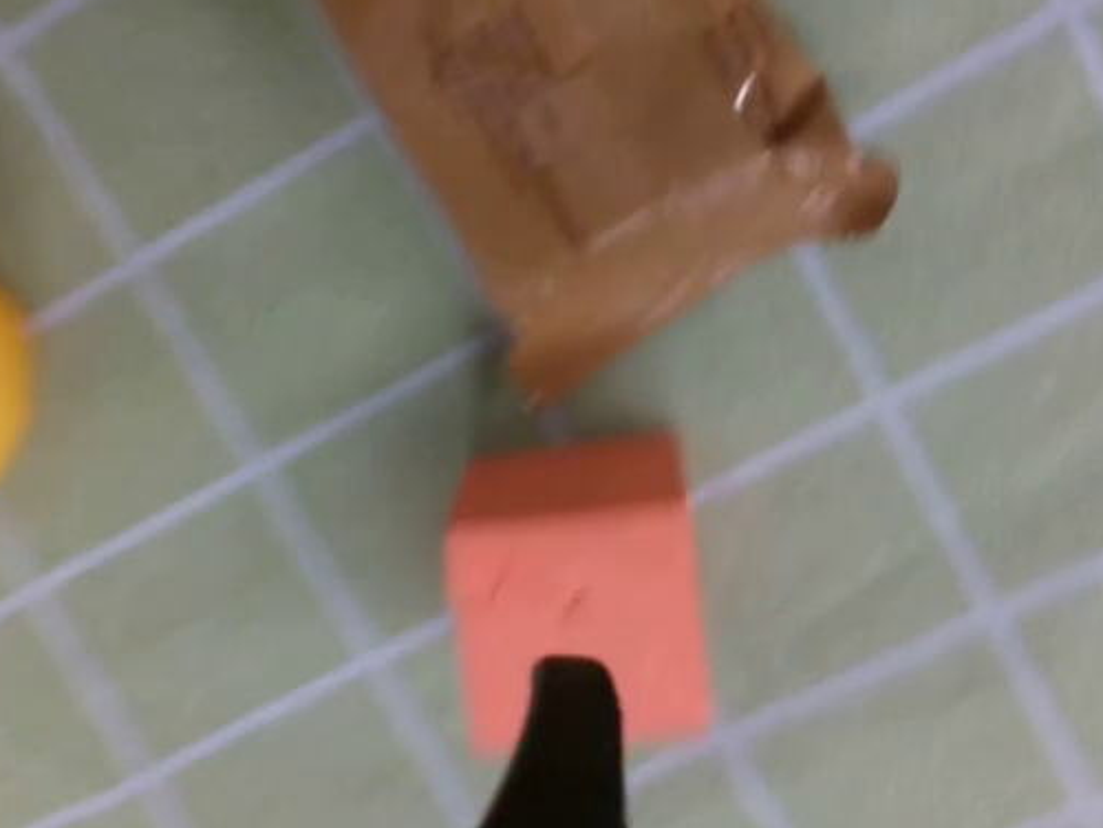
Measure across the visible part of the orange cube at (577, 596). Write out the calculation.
True size ~ 3.5 cm
Endpoints: (452, 610), (698, 583)
Size in the image = sqrt((698 - 452)**2 + (610 - 583)**2) = 247 px
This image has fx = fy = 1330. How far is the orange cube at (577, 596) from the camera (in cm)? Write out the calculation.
Distance from the camera = focal length * true size / size in the image = 1330 * 3.5 / 247 = 18.8 cm
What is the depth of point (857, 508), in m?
0.218
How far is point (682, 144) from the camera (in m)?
0.187
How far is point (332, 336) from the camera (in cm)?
21.8
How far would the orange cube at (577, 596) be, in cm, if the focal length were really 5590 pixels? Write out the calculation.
Distance from the camera = focal length * true size / size in the image = 5590 * 3.5 / 247 = 79.2 cm
